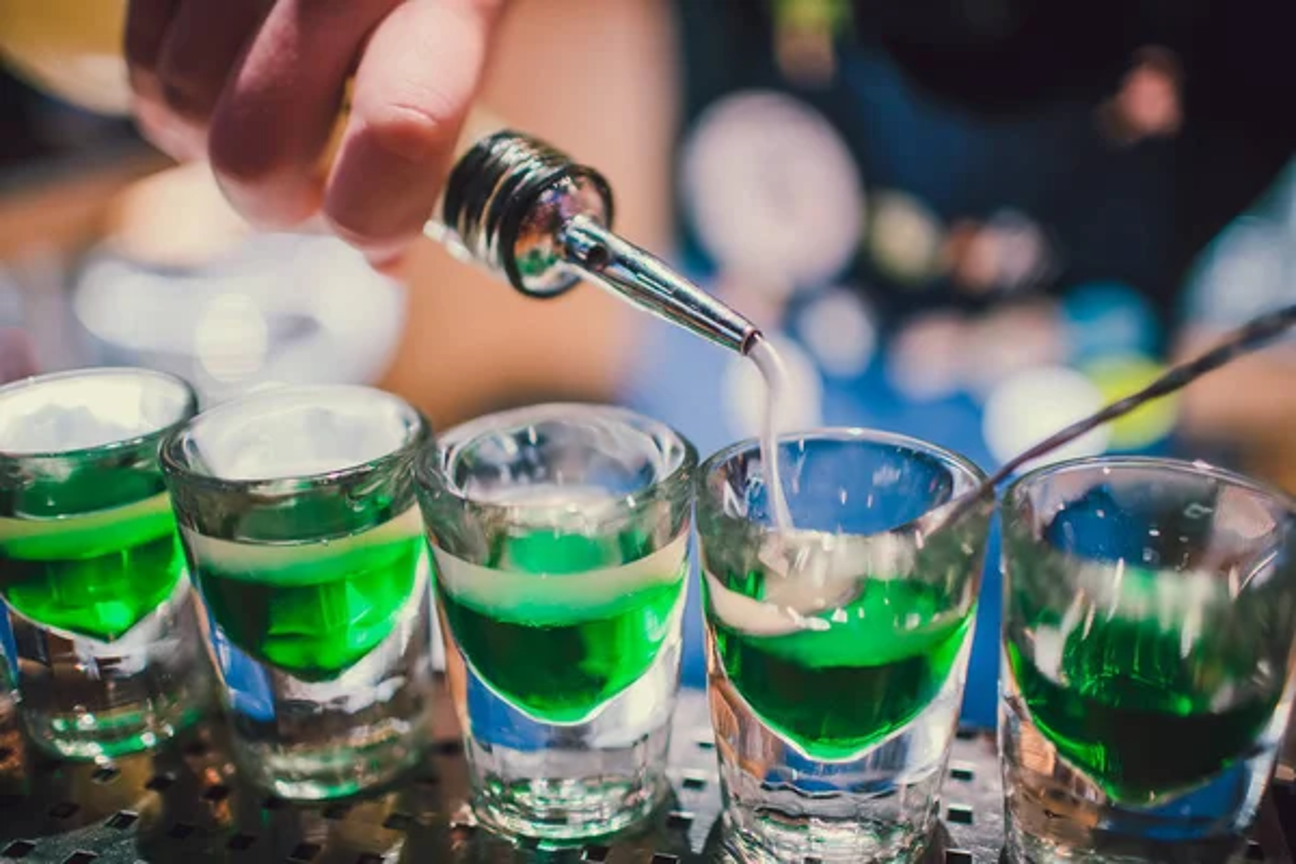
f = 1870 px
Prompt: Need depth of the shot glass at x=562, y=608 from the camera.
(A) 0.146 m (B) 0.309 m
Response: (B)

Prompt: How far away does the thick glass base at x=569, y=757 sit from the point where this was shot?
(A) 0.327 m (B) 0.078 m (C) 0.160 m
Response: (A)

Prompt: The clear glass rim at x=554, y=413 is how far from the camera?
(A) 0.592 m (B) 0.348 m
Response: (B)

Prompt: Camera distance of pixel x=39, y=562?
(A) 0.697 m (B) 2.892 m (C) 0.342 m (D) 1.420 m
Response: (C)

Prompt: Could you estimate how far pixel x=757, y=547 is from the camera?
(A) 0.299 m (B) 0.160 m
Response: (A)

